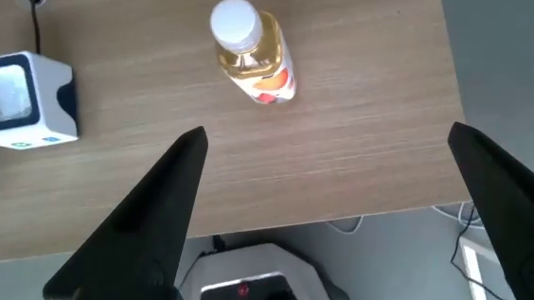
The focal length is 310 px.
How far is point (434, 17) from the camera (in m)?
0.400
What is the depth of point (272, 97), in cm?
36.2
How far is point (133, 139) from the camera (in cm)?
42.3
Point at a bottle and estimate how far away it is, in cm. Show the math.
Location: (253, 56)
Edge pixels: (219, 62), (283, 40)
Size in the image = √((283 − 219)² + (62 − 40)²) = 68 px
Actual size ≈ 6.2 cm
Depth = focal length × actual size ÷ size in the image = 310 × 6.2 ÷ 68 = 28.3 cm
